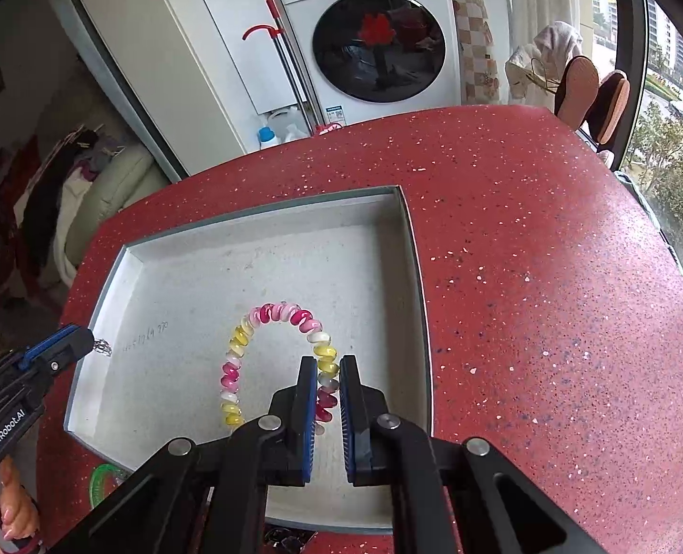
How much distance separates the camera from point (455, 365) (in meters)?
0.158

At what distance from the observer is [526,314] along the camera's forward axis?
0.163 m

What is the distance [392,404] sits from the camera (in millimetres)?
151

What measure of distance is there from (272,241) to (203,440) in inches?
6.56

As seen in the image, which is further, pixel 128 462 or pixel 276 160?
pixel 276 160

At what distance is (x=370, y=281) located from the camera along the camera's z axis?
200mm

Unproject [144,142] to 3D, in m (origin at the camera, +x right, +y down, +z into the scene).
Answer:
(-0.721, -0.518, 0.824)

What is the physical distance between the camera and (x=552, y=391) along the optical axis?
0.132m

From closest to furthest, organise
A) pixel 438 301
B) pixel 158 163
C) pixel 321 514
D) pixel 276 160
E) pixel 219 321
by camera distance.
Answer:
pixel 321 514 → pixel 438 301 → pixel 219 321 → pixel 276 160 → pixel 158 163

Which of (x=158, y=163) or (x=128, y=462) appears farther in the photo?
(x=158, y=163)

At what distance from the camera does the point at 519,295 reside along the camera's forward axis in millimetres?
171

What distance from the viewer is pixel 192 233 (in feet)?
0.797

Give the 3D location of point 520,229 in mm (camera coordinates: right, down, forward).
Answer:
(142, -39, 199)

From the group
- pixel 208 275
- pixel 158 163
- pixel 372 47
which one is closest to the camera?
pixel 208 275

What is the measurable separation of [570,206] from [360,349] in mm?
226

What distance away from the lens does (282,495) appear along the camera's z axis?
13.2cm

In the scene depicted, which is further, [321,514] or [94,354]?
[94,354]

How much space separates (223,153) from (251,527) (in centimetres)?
108.1

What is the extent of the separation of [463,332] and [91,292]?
0.432m

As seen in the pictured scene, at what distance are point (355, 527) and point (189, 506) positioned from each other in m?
0.085

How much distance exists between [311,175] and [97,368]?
0.294 m

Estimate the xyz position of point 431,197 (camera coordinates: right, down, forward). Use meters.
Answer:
(0.077, -0.068, 0.236)

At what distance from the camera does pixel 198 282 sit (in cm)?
23.7
